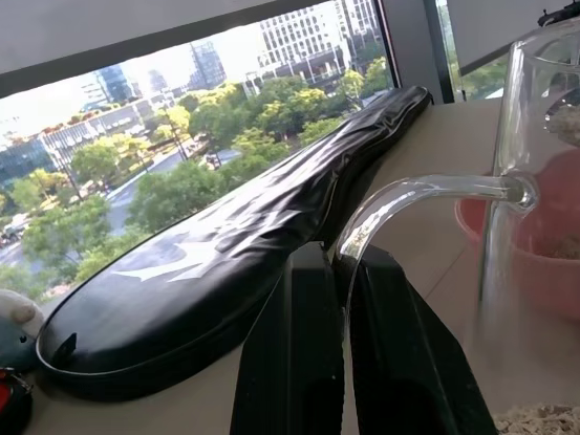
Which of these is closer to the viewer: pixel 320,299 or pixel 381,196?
pixel 320,299
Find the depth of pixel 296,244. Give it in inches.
around 12.4 in
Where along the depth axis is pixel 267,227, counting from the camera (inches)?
around 13.2 in
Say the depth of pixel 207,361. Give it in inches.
around 10.6 in
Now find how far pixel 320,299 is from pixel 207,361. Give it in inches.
around 8.7 in
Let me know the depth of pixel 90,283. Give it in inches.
around 15.0 in
